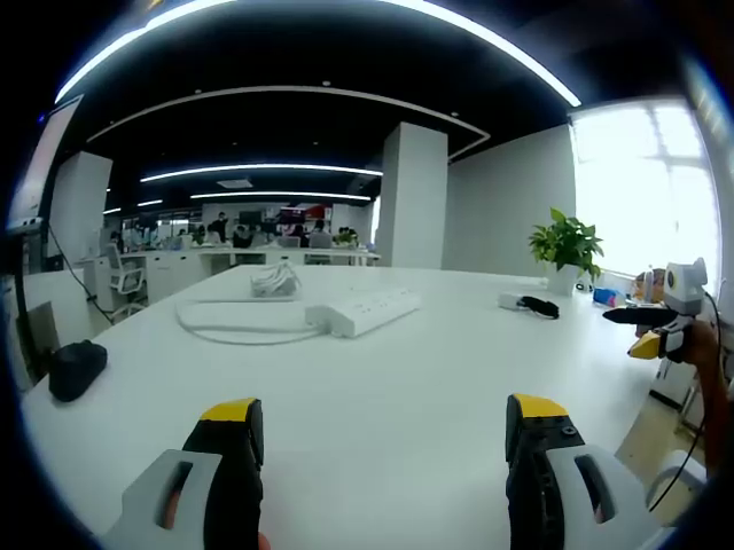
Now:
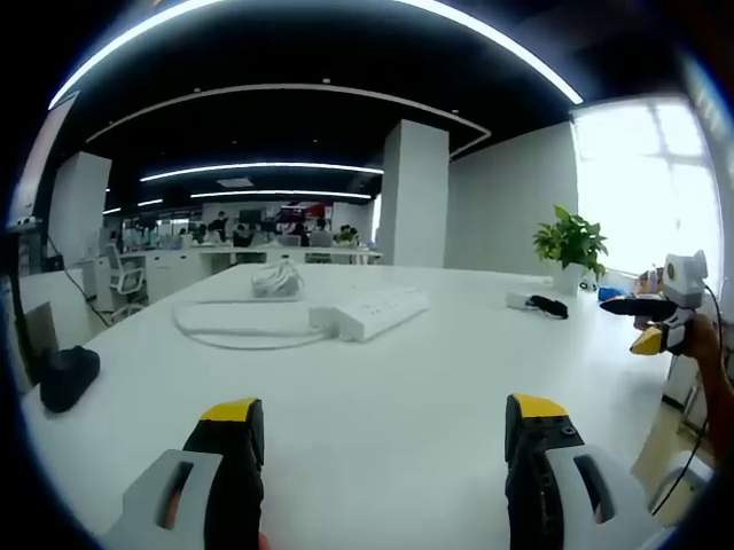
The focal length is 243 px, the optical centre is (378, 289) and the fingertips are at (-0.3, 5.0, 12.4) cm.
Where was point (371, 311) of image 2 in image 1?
[362, 309]
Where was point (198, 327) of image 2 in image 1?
[200, 323]
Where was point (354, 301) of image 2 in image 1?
[349, 301]
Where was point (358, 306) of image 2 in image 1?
[352, 306]
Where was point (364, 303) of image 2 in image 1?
[357, 302]
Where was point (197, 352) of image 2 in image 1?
[199, 347]
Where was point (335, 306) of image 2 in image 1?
[330, 305]
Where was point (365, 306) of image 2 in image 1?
[358, 305]
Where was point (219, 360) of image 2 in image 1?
[220, 355]
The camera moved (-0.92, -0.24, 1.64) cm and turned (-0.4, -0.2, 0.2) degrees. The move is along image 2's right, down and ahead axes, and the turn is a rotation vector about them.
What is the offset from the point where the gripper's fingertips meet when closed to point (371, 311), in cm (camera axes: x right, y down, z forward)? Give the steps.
In image 1: (362, 309)
Lens distortion: small
Without the rotation = (362, 309) rotated by (0.4, 0.2, -0.2) degrees = (363, 307)
Disparity in x = 363 − 371 = -8 px, too small to triangulate
Depth by eye ≈ 30.6 cm
Right of the camera = (x − centre x) × depth ÷ focal length = (371 − 378) × 30.6 ÷ 243 = -0.9 cm
Down from the camera = (y − centre y) × depth ÷ focal length = (311 − 289) × 30.6 ÷ 243 = 2.8 cm
From the fingertips = (right, down, depth) − fingertips = (-0.9, 2.8, 30.6) − (-0.3, 5.0, 12.4) = (-0.6, -2.2, 18.2) cm
If I closed now, would that point be between the fingertips? no
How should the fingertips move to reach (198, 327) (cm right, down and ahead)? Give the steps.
In image 1: (200, 323)
Lens distortion: too large to triangulate
Depth by eye ≈ 25.0 cm
Right of the camera ≈ -23.3 cm
Down from the camera ≈ 4.9 cm
From the fingertips = (right, down, depth) − fingertips = (-23.3, 4.9, 25.0) − (-0.3, 5.0, 12.4) = (-23.0, -0.1, 12.6) cm
If I closed now, would that point be between the fingertips? no
